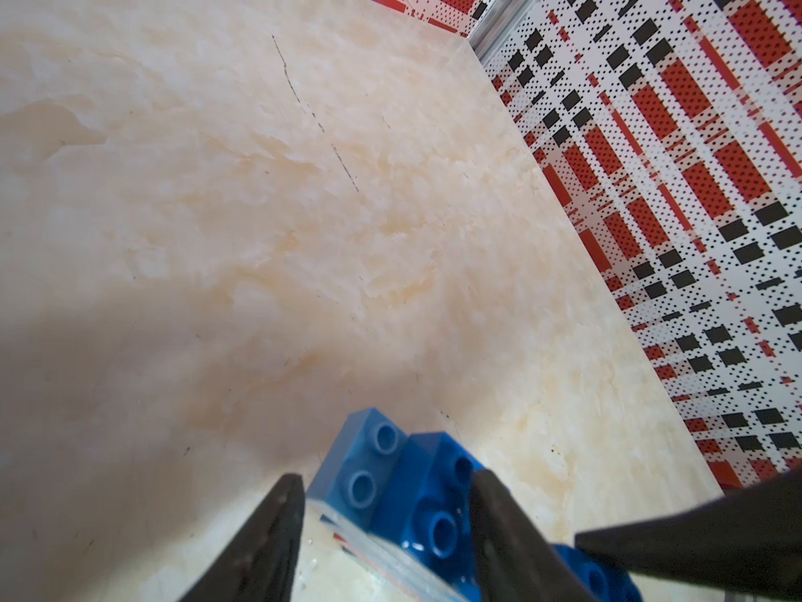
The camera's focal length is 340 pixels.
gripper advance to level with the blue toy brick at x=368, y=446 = 17mm
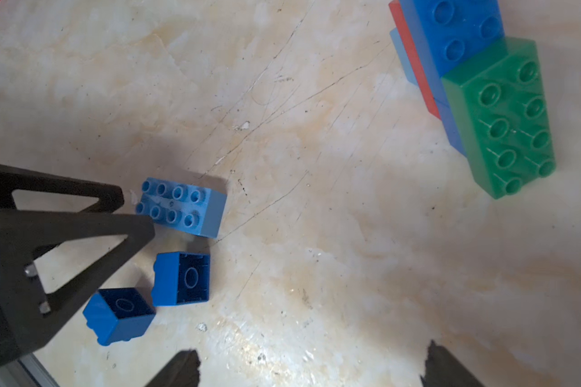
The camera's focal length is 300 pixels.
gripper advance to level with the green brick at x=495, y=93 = 73mm
